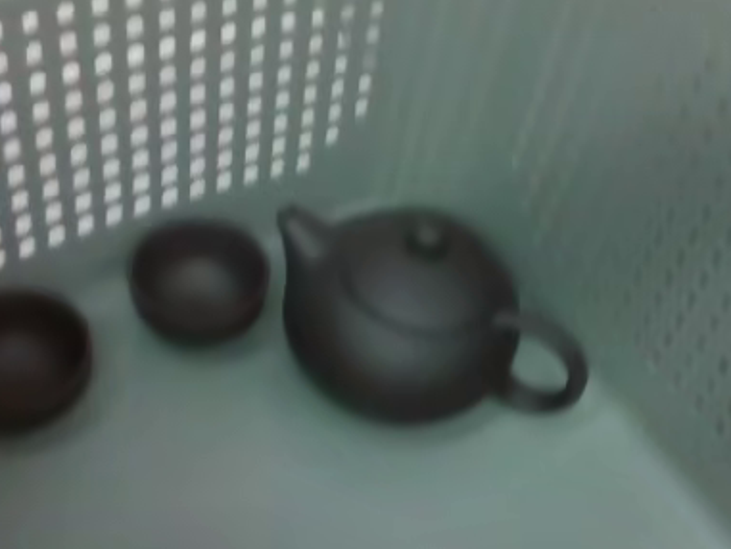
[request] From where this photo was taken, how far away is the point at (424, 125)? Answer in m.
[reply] 0.449
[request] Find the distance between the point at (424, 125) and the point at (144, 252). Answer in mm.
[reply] 118
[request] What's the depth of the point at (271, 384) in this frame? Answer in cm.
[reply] 41.0
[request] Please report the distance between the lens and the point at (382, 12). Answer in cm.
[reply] 40.5
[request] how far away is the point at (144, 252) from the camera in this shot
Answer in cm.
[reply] 41.2
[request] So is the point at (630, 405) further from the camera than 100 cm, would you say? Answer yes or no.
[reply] No.
